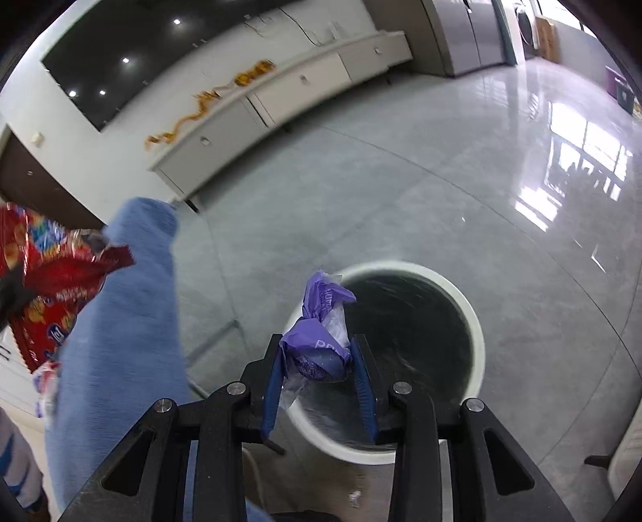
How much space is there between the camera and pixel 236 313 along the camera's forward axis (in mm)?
758

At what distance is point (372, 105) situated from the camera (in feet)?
3.80

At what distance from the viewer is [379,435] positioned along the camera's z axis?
0.206ft

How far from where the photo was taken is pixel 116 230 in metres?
0.32

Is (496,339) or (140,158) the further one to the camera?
(140,158)

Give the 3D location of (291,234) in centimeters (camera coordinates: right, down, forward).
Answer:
(-9.2, -15.7, 83.6)

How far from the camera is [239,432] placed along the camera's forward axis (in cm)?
6.2

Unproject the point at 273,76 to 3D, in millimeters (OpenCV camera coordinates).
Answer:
(-239, -1088, 966)

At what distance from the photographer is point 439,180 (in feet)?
2.26

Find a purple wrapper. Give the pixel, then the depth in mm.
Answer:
[321, 333], 114 mm

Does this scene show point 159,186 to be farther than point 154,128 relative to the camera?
Yes

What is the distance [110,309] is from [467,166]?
3.219 feet

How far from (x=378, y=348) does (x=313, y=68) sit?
144.7 centimetres

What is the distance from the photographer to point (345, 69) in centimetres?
107.6

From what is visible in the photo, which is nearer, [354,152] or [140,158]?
[354,152]

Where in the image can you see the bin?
(474, 321)

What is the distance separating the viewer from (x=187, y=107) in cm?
105.4

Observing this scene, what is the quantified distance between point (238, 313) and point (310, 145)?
0.92 metres

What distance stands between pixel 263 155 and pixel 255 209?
0.51 metres
